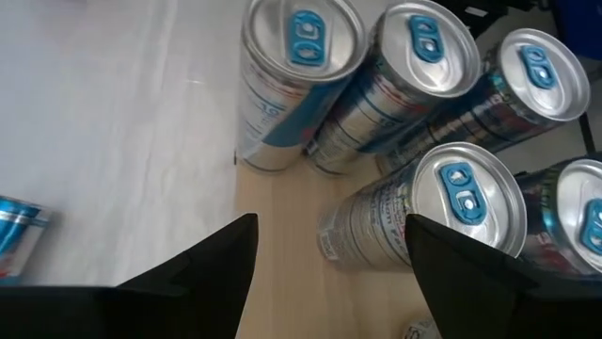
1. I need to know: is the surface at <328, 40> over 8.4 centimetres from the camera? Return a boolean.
True
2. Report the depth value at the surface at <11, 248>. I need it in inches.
About 10.7 inches from the camera.
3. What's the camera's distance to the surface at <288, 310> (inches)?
Maybe 8.5 inches.
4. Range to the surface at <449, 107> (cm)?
About 17.5 centimetres.
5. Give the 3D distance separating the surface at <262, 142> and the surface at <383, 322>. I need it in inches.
Looks like 6.5 inches.
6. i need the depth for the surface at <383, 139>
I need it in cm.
Roughly 17.3 centimetres.
